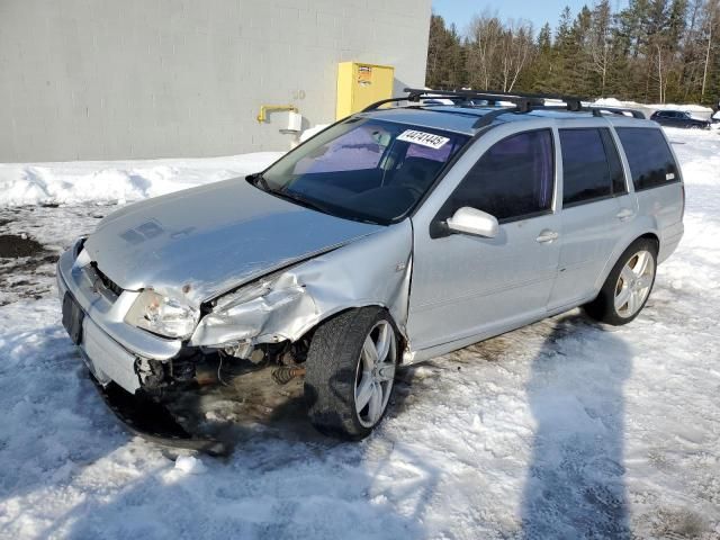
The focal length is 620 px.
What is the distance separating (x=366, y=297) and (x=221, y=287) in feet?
2.37

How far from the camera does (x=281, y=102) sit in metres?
13.0

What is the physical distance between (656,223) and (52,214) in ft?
21.5

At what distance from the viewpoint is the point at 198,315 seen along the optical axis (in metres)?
2.73

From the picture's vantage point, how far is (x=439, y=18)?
205ft

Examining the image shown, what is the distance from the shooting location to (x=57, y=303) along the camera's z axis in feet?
15.2

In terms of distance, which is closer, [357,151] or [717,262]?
[357,151]

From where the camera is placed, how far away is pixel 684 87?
174 ft

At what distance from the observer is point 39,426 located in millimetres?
3115

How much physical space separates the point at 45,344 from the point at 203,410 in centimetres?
128

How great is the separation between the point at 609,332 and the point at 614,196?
1119 mm

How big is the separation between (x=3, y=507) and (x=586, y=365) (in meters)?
3.54

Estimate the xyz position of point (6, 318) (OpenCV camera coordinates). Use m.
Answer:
(-2.44, 0.34, 4.29)

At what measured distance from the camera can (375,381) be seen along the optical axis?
129 inches

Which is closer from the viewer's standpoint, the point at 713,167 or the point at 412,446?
the point at 412,446

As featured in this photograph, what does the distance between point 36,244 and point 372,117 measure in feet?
12.6

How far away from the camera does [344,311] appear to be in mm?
3080

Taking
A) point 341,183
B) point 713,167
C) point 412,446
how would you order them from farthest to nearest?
1. point 713,167
2. point 341,183
3. point 412,446

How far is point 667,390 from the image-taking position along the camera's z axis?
409 centimetres

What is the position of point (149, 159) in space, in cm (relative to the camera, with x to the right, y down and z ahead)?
(-385, -203, 1139)

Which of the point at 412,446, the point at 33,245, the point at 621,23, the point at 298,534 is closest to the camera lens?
the point at 298,534

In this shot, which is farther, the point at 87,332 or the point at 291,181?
the point at 291,181

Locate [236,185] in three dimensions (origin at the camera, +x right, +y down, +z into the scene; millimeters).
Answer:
(-824, -568, 4168)
